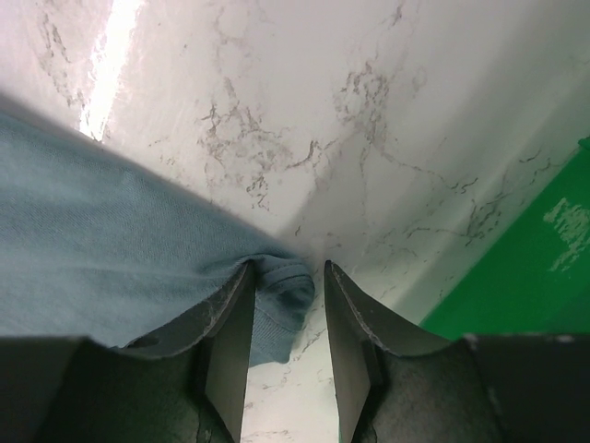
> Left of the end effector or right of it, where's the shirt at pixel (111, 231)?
left
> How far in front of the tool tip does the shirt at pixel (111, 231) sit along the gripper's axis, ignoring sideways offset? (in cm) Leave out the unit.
0.8
